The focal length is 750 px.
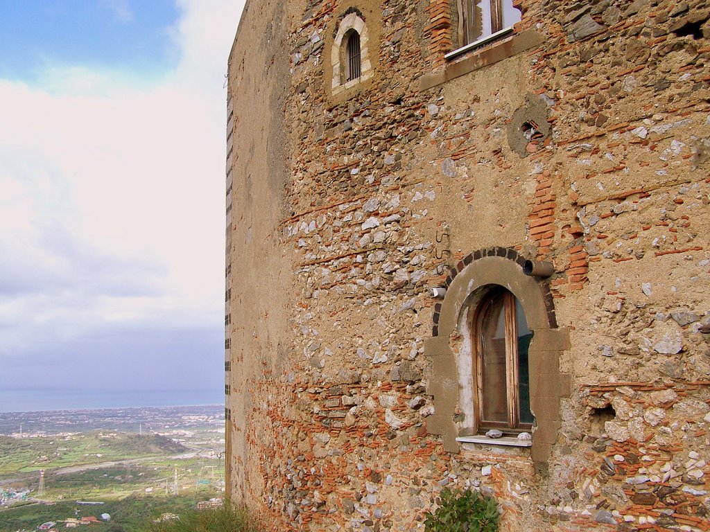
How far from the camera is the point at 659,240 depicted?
5770mm

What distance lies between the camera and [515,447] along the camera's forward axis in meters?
6.41

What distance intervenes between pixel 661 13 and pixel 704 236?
1.83 meters

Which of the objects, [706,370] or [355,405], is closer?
[706,370]

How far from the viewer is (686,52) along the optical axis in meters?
5.80

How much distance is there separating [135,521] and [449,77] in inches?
364

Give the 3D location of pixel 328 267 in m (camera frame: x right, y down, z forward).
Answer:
(-0.30, 0.01, 8.48)

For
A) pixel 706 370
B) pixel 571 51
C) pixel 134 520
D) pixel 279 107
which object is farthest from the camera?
pixel 134 520

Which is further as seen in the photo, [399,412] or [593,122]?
[399,412]

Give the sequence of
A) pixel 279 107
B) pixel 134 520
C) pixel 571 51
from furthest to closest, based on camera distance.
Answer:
pixel 134 520 → pixel 279 107 → pixel 571 51

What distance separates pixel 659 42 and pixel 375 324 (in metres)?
3.75

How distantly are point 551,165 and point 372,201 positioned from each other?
2.18m

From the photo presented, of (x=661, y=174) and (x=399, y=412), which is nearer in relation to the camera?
(x=661, y=174)

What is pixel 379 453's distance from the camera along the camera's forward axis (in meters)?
7.58

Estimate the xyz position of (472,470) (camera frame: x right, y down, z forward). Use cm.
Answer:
(105, 183, 671)

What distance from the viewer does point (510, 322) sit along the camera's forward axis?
689 cm

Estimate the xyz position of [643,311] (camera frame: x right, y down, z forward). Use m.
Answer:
(2.22, 0.35, 5.78)

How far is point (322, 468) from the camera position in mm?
8195

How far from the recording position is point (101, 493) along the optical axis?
25562mm

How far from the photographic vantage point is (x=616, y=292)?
19.5ft

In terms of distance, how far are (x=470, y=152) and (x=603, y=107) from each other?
136 cm

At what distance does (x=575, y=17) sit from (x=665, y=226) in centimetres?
200

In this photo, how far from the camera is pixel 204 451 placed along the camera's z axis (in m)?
40.5
